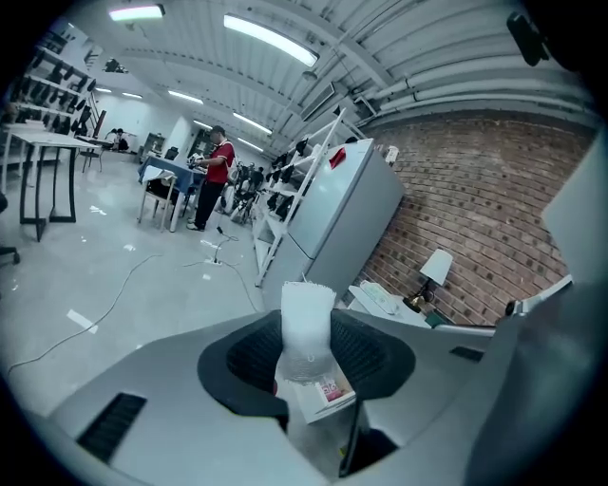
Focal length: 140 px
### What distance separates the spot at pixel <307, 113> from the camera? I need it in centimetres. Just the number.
230.8

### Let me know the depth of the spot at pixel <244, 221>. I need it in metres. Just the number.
3.270

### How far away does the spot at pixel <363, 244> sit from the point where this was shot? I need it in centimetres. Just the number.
107.1

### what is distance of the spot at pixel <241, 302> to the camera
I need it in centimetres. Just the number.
117.8

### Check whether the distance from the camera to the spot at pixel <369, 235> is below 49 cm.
No.

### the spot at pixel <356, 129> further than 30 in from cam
Yes.

